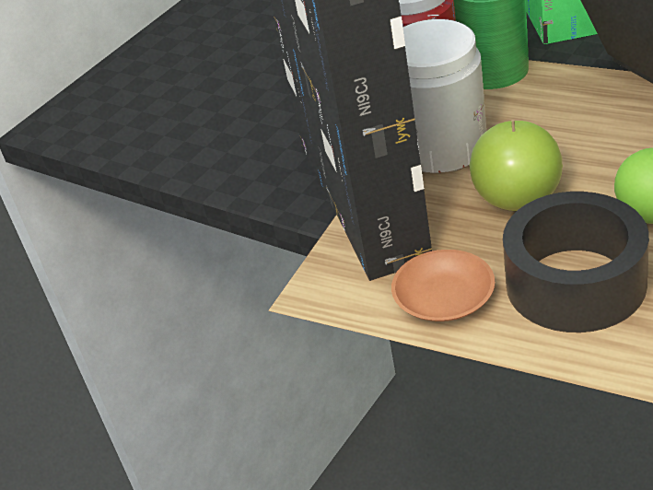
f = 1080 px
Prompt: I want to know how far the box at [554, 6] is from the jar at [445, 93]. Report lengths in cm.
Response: 23.8 centimeters

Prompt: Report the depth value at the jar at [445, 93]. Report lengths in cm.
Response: 88.9 centimeters

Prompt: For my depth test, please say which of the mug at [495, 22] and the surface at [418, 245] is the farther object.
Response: the mug at [495, 22]

